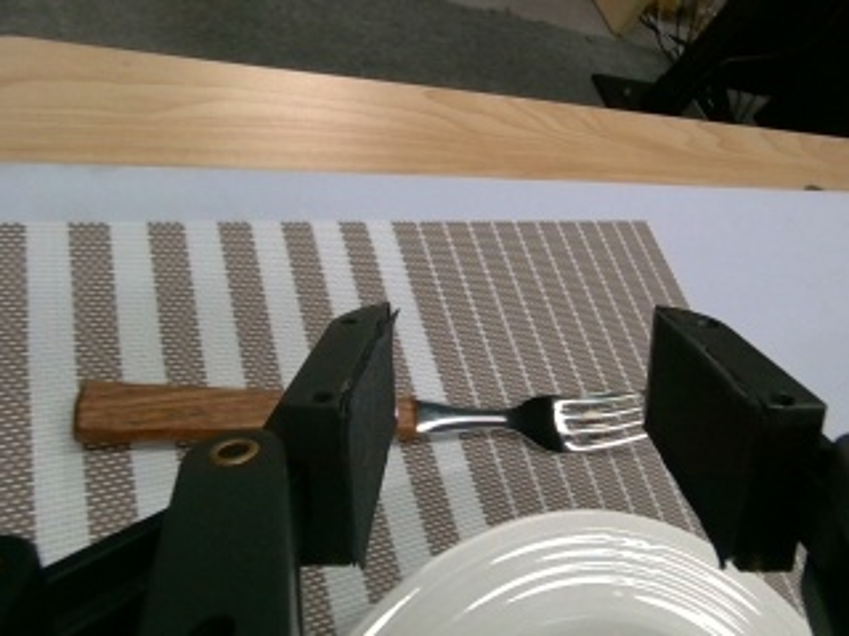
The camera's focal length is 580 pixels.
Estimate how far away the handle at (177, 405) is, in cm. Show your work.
Real span ~ 1.5 cm
Edge pixels: (177, 388), (177, 438)
Span in the image = 438 - 388 = 50 px
Depth = focal length * real span / span in the image = 580 * 1.5 / 50 = 17.4 cm
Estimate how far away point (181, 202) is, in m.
0.210
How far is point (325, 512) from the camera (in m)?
0.074
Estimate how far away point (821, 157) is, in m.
0.509
